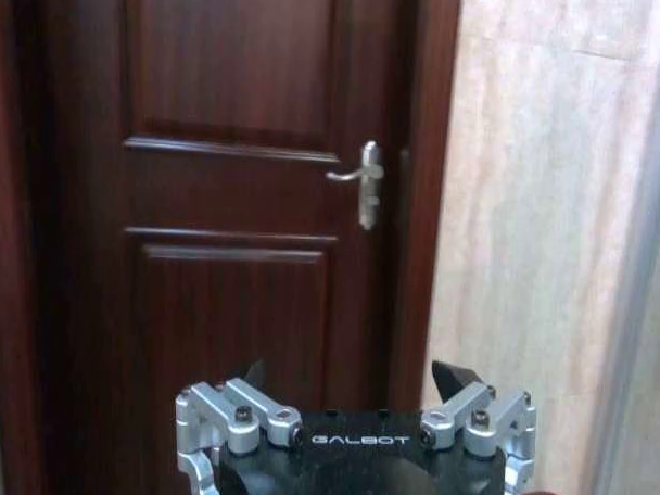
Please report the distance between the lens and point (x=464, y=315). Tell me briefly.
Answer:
The estimated depth of point (x=464, y=315) from the camera is 73.0 cm.
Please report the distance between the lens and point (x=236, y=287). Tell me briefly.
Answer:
The estimated depth of point (x=236, y=287) from the camera is 69.2 cm.
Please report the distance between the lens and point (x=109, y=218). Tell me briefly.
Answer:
The estimated depth of point (x=109, y=218) from the camera is 64.1 cm.
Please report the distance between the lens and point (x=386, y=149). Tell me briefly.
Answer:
The estimated depth of point (x=386, y=149) from the camera is 68.0 cm.
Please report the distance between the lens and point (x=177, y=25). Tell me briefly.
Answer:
The estimated depth of point (x=177, y=25) from the camera is 62.4 cm.
